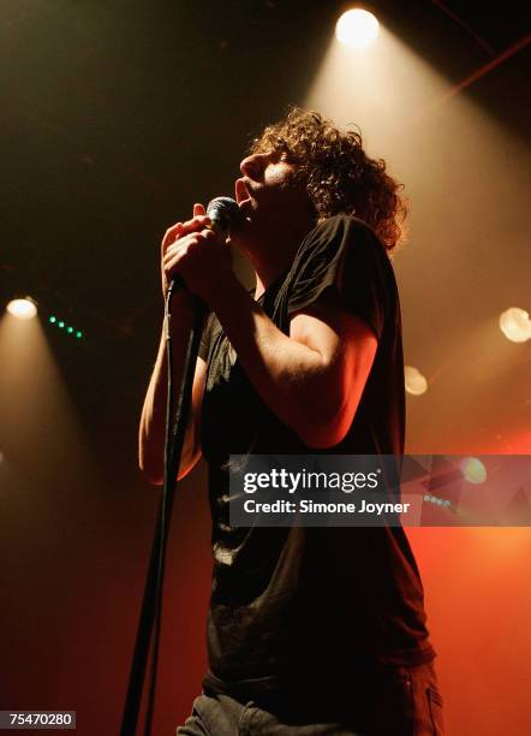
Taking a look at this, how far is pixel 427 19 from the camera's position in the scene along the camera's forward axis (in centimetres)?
283

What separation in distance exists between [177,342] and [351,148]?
84cm

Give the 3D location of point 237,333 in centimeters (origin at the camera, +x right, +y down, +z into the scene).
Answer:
(-5, -6, 104)

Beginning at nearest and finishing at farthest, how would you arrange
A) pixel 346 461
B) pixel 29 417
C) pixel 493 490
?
pixel 346 461 → pixel 493 490 → pixel 29 417

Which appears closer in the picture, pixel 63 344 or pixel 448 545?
pixel 448 545

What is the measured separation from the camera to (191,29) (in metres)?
2.76

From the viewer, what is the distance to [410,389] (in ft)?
9.90

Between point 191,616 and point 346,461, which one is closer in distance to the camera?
point 346,461

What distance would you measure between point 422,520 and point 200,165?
1960mm

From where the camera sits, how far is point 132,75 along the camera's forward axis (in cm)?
283

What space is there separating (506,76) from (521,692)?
8.50ft

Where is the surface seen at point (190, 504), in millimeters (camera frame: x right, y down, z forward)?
(-355, 644, 2994)

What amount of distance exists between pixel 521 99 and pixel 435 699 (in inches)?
108

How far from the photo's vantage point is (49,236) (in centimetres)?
318

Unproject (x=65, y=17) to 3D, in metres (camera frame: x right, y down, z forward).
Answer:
(-0.85, -1.49, 2.70)

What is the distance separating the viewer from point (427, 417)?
2959mm

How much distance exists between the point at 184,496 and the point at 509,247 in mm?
1915

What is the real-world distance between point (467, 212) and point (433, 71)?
66 cm

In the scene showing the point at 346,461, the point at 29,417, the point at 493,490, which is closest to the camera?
the point at 346,461

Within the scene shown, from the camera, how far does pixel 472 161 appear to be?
297 centimetres

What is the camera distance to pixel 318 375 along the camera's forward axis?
968 mm

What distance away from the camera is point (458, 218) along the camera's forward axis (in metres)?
3.02
